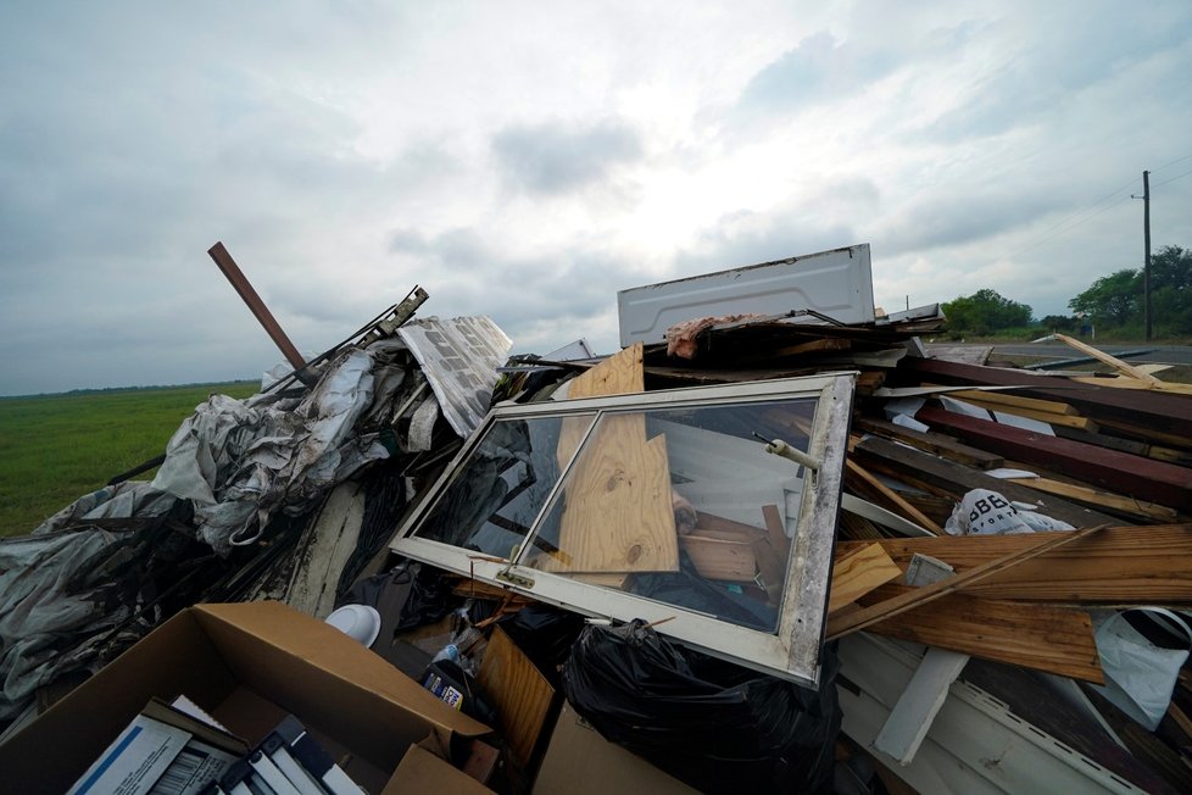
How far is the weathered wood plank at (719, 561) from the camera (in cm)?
151.5
